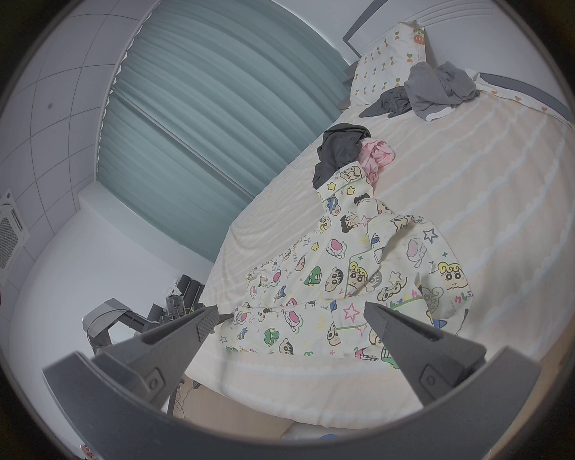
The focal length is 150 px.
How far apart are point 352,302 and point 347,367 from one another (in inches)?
4.17

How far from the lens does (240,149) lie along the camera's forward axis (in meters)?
1.448

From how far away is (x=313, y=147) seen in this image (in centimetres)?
100.2

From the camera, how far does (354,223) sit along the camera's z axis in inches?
13.01

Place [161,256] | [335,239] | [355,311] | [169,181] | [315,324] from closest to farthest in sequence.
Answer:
[355,311] → [315,324] → [335,239] → [169,181] → [161,256]

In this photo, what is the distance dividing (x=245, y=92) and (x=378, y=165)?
144.1cm

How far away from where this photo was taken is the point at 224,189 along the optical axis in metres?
1.716

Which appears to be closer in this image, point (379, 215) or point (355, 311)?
point (355, 311)

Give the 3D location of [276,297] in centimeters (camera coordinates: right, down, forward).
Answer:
(-2.8, 17.9, 39.4)

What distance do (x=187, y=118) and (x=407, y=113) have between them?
1818 mm

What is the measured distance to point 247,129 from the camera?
132.1cm

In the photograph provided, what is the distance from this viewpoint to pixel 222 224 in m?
2.040

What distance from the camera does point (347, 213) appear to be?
1.151 feet

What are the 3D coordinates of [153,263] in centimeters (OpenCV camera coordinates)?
(-206.8, 52.0, 189.9)

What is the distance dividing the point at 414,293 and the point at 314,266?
0.793ft

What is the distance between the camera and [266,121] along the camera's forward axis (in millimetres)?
1279

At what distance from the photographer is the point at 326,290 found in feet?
0.965

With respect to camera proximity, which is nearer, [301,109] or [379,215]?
[379,215]

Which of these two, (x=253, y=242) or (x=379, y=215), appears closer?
(x=379, y=215)

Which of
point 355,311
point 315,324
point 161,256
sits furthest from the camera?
point 161,256

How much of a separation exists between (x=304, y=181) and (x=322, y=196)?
388mm

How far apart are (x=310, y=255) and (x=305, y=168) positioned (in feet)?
2.054

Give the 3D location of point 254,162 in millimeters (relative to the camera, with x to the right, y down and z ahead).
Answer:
(-345, -710, 1536)
